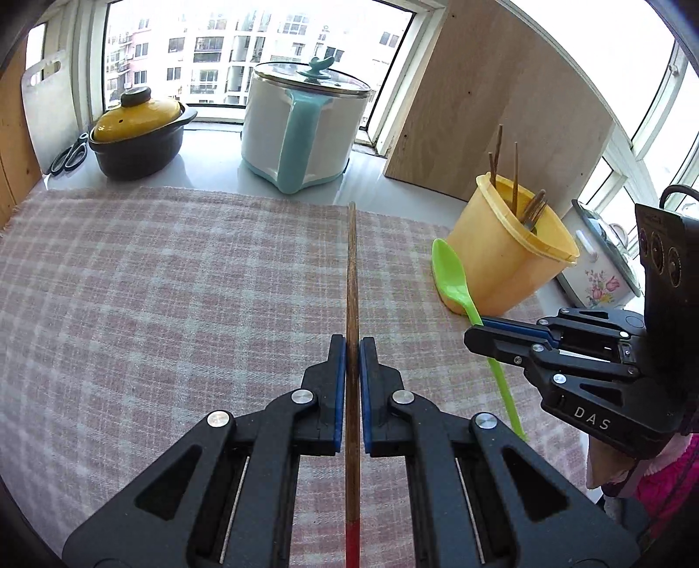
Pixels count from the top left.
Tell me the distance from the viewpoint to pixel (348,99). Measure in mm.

That's 274 millimetres.

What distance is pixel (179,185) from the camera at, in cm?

Depth: 29.8 centimetres.

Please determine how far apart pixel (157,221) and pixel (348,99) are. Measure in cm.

Around 26.9 centimetres, point to point.

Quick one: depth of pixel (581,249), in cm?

It's about 37.4 centimetres away.

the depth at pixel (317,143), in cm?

Its depth is about 30.1 centimetres.

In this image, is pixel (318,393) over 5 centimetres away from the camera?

Yes.

